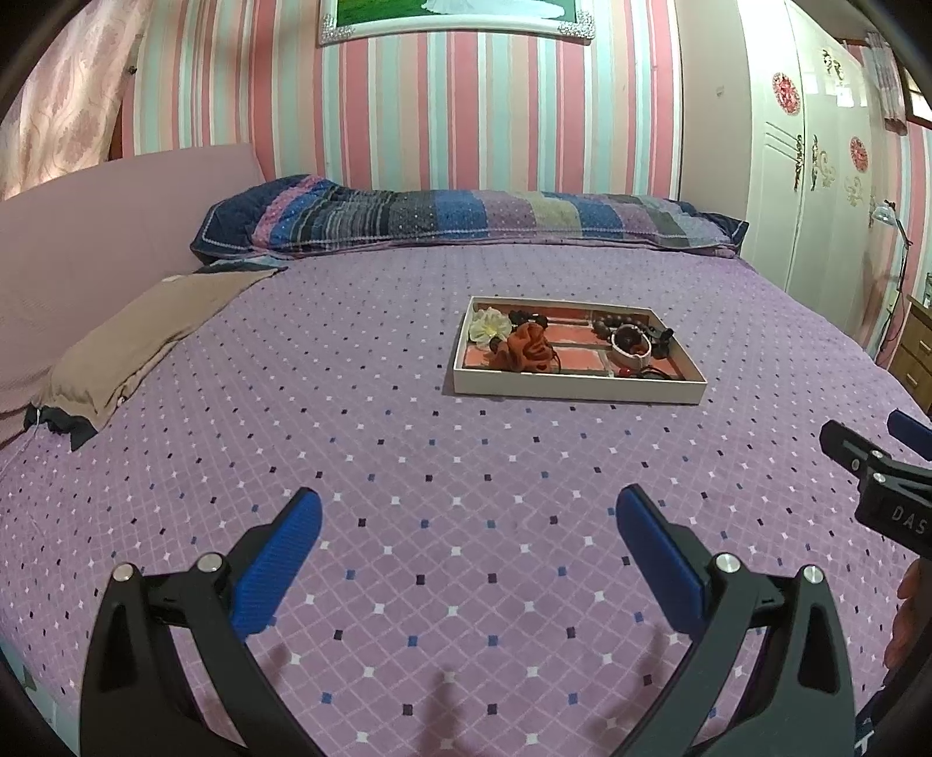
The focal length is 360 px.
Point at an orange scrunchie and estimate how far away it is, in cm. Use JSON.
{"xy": [525, 350], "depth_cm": 41.1}
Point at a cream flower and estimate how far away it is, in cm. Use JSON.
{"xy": [487, 324], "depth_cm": 53.2}
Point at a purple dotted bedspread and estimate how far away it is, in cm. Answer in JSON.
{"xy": [470, 605], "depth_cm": 21.6}
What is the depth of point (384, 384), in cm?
45.1
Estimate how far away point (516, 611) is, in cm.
21.1
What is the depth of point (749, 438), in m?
0.338
